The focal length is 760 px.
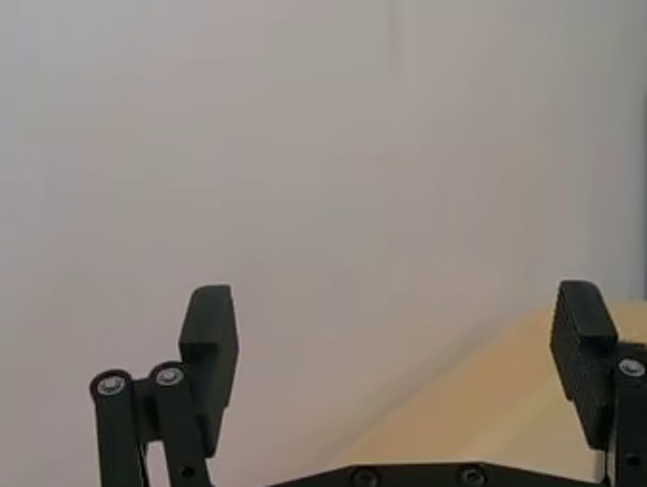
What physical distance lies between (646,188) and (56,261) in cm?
77.3

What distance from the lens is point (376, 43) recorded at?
1.760 feet

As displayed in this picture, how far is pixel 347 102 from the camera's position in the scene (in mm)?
527

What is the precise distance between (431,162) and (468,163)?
0.173 ft

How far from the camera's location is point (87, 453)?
16.59 inches

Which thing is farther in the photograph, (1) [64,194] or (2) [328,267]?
(2) [328,267]

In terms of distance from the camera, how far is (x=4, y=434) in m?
0.385

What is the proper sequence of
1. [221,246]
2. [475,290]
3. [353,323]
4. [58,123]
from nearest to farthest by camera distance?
[58,123] < [221,246] < [353,323] < [475,290]

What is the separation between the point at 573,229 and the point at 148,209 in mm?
535

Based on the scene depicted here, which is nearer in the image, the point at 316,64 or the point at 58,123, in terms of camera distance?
the point at 58,123

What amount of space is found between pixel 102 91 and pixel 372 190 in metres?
0.229

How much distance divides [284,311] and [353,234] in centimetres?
8.1

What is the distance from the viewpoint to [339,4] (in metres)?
0.503

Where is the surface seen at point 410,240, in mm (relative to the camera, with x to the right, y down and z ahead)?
(71, -2, 606)

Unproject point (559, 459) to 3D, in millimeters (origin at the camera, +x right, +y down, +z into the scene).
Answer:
(193, 175, 600)

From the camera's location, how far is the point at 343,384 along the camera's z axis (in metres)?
0.580

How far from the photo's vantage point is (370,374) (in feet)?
1.977

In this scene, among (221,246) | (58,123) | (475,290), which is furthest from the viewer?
(475,290)

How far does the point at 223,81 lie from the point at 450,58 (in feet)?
0.754

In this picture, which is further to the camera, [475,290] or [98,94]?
[475,290]

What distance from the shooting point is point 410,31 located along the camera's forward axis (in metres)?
0.560

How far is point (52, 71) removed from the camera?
37.3 cm

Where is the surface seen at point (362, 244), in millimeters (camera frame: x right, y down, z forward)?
(31, 1, 568)
